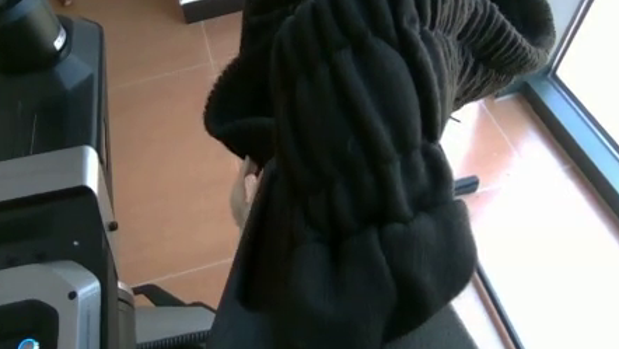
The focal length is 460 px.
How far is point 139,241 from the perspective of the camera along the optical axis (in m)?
1.279

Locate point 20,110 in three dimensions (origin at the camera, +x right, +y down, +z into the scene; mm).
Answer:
(-311, -70, 470)

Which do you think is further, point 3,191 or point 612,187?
point 612,187

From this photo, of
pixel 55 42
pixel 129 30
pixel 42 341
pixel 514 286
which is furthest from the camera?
pixel 129 30

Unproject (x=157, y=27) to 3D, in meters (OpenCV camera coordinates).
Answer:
(-0.629, -0.609, 1.858)

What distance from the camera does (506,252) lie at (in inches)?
48.68

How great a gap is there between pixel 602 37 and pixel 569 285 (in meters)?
0.720

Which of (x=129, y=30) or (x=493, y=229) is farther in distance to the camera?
(x=129, y=30)

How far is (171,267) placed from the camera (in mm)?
1229

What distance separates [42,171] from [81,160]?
3.8 cm

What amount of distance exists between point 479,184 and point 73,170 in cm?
118.5

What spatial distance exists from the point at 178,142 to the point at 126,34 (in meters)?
0.667

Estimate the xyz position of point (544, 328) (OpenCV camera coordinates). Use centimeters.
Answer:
(56.9, 37.5, 111.9)

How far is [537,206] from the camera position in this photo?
1.307 meters

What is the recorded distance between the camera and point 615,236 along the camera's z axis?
1.244 meters

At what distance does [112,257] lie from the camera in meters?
0.425

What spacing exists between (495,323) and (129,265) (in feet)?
3.191

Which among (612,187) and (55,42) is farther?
(612,187)

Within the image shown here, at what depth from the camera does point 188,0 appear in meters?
1.829

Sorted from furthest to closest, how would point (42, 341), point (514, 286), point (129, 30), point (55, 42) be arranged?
point (129, 30), point (514, 286), point (55, 42), point (42, 341)

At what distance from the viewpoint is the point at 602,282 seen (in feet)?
3.851

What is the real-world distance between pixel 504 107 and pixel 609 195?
40.8 centimetres

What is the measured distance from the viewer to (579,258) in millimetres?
1214
